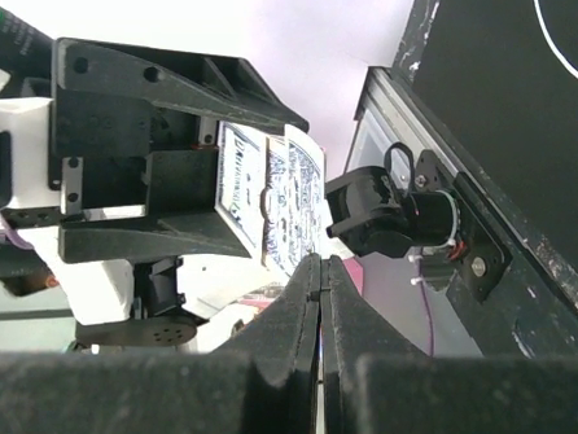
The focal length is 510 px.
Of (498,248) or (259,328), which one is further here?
(498,248)

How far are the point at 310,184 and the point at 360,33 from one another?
0.597 meters

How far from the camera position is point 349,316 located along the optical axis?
0.315ft

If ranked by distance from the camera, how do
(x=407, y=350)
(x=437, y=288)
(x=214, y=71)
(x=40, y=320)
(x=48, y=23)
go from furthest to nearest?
(x=40, y=320)
(x=48, y=23)
(x=437, y=288)
(x=214, y=71)
(x=407, y=350)

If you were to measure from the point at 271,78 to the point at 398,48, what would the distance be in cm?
20.0

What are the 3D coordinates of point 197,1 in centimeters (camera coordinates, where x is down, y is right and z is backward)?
(-28.1, -11.9, -66.2)

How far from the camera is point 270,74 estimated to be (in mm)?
749

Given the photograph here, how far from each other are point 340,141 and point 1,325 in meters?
2.717

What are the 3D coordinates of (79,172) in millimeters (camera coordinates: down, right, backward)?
(-24, -113, -283)

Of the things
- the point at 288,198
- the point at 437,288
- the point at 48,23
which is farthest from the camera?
the point at 48,23

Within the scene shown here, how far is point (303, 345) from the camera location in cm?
8.3

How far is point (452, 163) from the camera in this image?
1.881ft

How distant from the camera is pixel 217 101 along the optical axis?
25.2cm

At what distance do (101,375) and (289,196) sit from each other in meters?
0.185

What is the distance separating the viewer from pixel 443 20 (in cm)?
58.2

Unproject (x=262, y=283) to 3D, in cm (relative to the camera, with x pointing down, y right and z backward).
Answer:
(7.1, -2.8, -55.6)

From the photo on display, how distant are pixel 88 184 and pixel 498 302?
0.396 m

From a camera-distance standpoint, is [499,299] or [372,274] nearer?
[499,299]

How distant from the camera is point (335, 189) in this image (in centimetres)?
52.6

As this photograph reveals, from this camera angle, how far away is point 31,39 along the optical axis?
1.014 ft

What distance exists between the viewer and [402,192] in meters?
0.545

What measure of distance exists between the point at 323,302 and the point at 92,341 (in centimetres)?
51.2

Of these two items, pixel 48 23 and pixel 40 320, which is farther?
pixel 40 320
